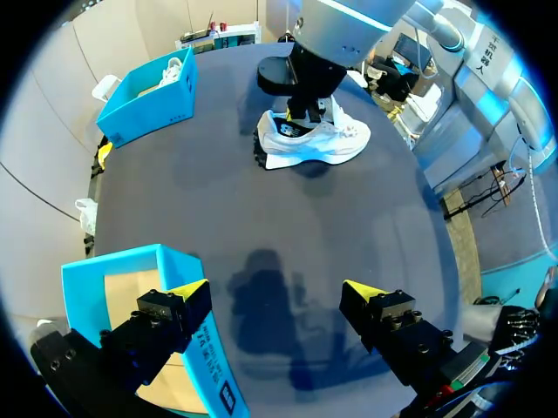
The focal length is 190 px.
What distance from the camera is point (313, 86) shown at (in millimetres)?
209

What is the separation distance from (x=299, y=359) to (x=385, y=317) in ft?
0.993

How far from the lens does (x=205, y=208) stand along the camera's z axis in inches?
14.11

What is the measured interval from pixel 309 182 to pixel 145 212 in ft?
1.258

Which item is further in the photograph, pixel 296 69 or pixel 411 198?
pixel 411 198

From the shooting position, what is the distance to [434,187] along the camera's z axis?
26.26 inches

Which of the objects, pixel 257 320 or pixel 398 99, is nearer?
pixel 257 320

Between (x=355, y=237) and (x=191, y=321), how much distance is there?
0.343 meters

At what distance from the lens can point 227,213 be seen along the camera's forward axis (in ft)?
1.170

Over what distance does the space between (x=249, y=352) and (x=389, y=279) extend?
0.316m

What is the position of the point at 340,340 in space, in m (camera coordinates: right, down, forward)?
(0.122, 0.246, 0.278)

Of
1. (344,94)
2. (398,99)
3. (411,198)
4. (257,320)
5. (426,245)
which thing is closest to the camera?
(257,320)

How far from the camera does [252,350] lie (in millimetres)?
267

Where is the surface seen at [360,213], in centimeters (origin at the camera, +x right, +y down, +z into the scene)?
(17.9, 0.1, 37.0)

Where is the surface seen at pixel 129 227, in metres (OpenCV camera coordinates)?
(-0.349, 0.034, 0.332)

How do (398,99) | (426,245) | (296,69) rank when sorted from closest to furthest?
(296,69), (426,245), (398,99)

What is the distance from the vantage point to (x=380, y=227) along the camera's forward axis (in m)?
0.361

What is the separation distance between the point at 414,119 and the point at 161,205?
191.7 cm

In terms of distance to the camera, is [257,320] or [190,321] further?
[257,320]

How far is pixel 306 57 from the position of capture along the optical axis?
168 mm

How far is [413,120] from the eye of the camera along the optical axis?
1191mm

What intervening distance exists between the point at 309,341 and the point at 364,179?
14.64 inches

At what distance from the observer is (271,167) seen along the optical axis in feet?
1.261
